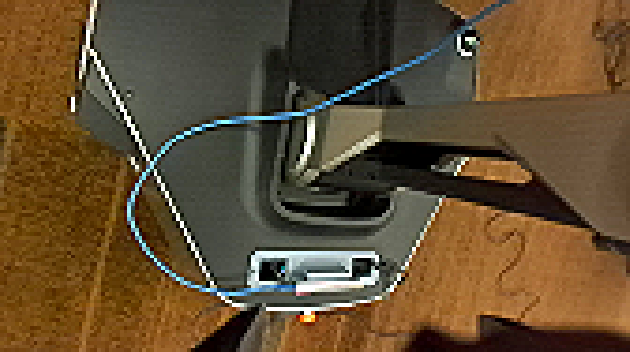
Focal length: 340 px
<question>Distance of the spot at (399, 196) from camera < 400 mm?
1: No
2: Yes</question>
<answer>1</answer>
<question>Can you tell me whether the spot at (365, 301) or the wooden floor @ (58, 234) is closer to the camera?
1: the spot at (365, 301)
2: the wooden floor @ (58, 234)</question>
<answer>1</answer>
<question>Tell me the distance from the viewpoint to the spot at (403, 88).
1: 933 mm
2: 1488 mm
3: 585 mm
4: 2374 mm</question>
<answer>3</answer>
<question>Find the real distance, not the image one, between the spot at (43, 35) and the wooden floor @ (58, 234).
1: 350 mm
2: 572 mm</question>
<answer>1</answer>
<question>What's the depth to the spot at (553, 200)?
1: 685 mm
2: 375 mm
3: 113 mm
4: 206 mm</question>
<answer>4</answer>
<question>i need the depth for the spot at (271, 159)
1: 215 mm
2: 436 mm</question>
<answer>2</answer>
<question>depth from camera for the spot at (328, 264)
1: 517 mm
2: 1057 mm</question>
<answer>1</answer>
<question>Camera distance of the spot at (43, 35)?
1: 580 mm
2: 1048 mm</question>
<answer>1</answer>
